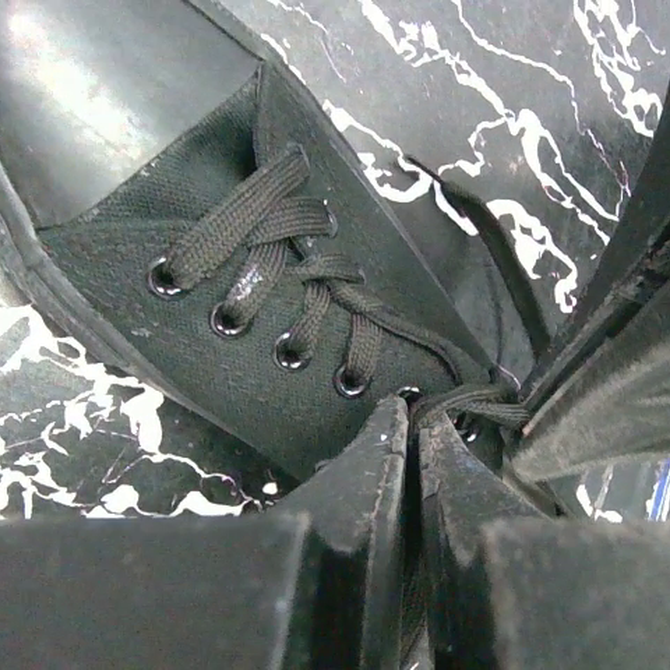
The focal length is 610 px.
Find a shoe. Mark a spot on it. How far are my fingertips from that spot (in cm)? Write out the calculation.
Where the fingertips would meet: at (412, 413), depth ≈ 14.9 cm
Shoe: at (191, 229), depth ≈ 12.9 cm
Forward = object depth - fingertip depth = 12.9 - 14.9 = -2.0 cm
Right of the fingertips ≈ -4.7 cm
Down from the fingertips ≈ -4.1 cm
Straight-line distance = √(forward² + right² + down²) = √((-2.0)² + (-4.7)² + (-4.1)²) = 6.5 cm
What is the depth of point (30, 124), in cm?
11.4
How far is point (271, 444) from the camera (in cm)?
15.2
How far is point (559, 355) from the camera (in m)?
0.142
